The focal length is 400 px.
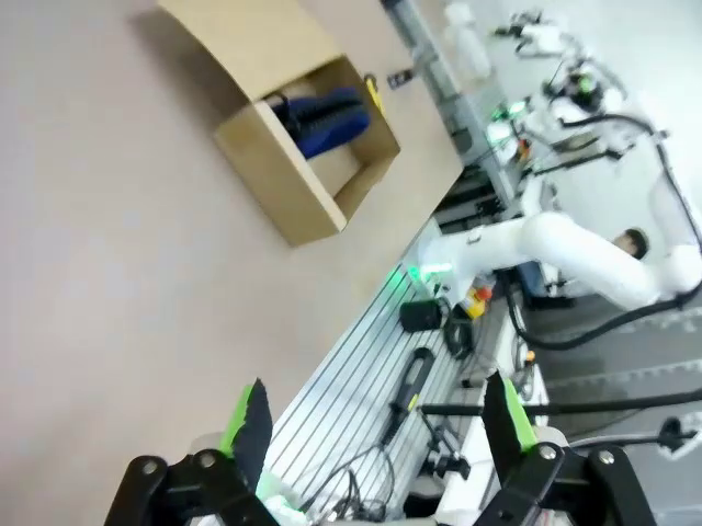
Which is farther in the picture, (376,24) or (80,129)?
(376,24)

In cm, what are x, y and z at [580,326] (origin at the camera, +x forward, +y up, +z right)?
(331.8, -53.7, 216.7)

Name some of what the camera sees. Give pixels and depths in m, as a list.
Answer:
- pouch (325,119): 0.465 m
- box (286,184): 0.447 m

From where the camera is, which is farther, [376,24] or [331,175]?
[376,24]

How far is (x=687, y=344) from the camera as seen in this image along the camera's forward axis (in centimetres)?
234.3

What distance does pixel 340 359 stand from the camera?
2.463 feet

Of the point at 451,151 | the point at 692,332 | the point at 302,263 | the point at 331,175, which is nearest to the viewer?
the point at 302,263

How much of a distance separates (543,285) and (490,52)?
197.3cm

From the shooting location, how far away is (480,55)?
5.998 feet

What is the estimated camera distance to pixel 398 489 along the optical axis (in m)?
0.797

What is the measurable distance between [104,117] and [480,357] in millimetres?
1103

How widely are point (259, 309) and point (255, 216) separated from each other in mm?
115

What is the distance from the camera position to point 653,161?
2.658 m

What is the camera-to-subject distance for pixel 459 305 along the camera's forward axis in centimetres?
110.4

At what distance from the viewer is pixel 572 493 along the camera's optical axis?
0.082 m

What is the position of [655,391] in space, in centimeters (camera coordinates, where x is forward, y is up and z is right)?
(229.4, -93.0, 230.4)

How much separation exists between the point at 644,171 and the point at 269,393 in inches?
143.85

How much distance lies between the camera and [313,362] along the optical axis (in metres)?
0.511
